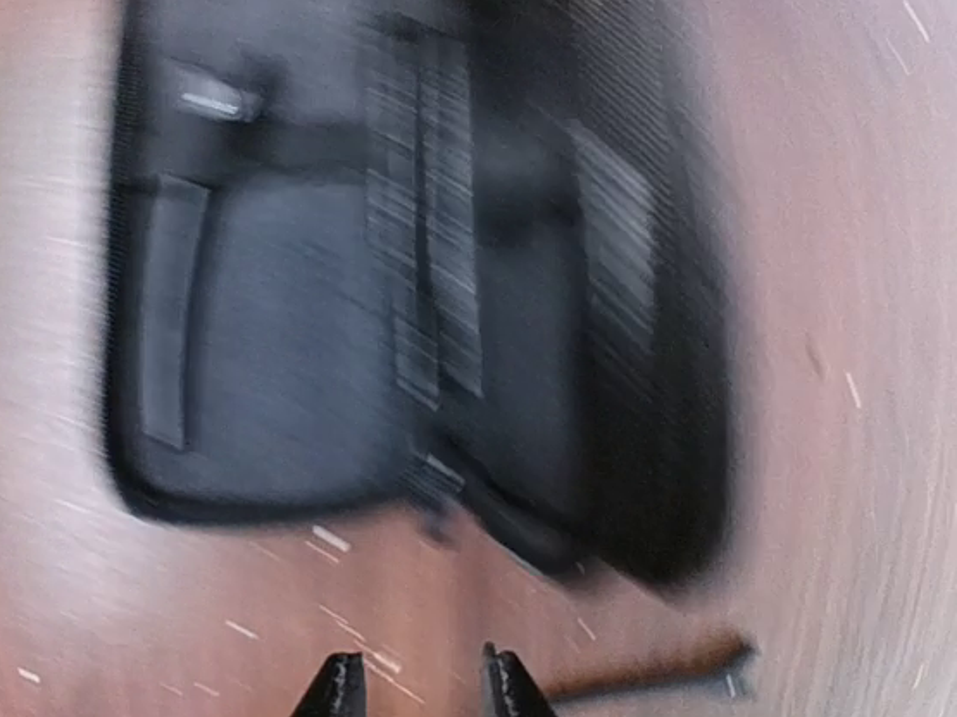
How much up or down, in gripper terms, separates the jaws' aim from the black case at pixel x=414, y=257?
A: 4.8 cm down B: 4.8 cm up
B
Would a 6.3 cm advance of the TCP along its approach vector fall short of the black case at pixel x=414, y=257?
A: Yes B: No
A
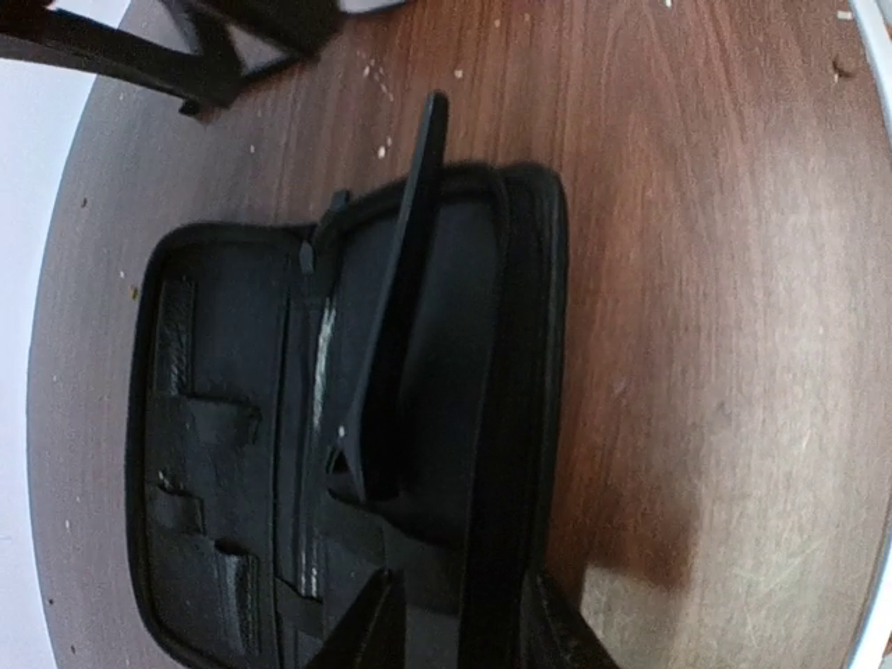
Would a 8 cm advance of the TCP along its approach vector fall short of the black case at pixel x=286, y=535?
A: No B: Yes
A
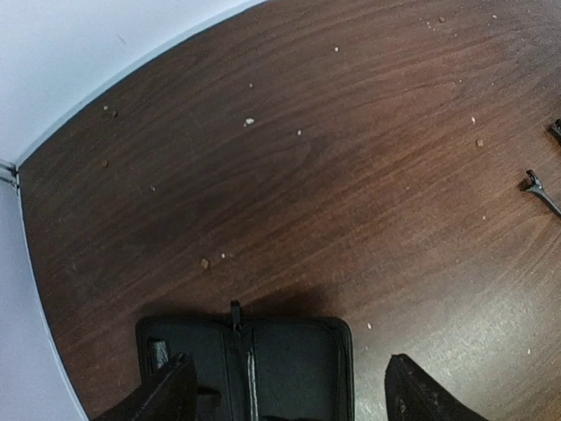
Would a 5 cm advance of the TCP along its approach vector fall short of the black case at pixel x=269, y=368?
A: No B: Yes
B
